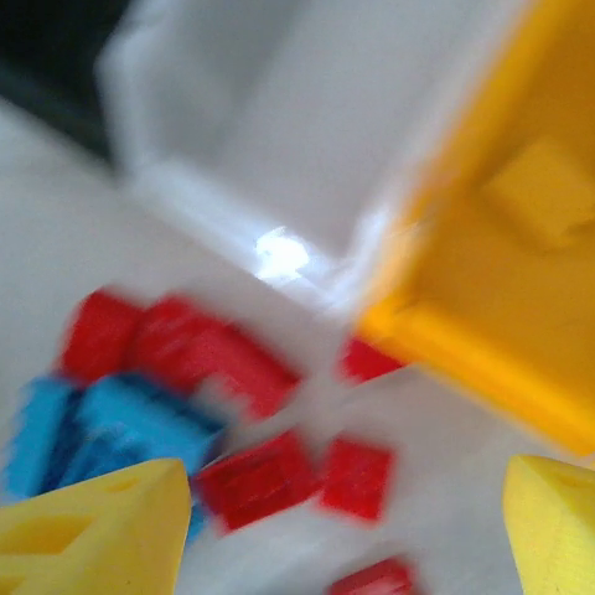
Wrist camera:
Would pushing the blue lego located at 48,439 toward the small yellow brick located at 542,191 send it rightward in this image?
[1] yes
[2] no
[1]
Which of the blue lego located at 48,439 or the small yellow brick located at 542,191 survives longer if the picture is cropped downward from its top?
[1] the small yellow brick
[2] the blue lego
[2]
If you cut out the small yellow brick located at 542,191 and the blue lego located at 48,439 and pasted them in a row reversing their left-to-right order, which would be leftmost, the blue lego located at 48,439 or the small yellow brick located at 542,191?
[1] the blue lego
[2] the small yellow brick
[2]
